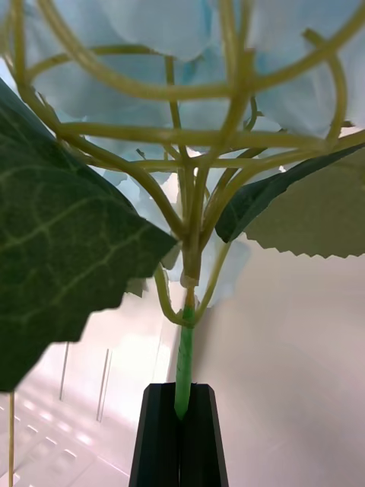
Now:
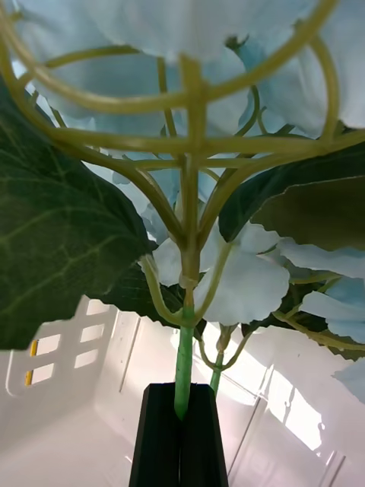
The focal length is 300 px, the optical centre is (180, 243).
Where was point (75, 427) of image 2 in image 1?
out of view
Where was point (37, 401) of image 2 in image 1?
out of view
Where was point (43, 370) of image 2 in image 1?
out of view
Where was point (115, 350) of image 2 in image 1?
out of view
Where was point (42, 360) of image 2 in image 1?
out of view
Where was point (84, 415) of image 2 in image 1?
out of view
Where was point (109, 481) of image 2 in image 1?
out of view
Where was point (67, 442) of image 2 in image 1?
out of view
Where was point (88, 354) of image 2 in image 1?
out of view
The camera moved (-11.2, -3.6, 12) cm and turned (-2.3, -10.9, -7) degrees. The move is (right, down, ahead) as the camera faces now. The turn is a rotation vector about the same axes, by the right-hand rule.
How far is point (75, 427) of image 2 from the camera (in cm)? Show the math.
In image 1: out of view, so can't triangulate
Depth ~ 25.9 cm
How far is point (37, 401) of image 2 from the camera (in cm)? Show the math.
In image 1: out of view, so can't triangulate
Depth ~ 23.3 cm
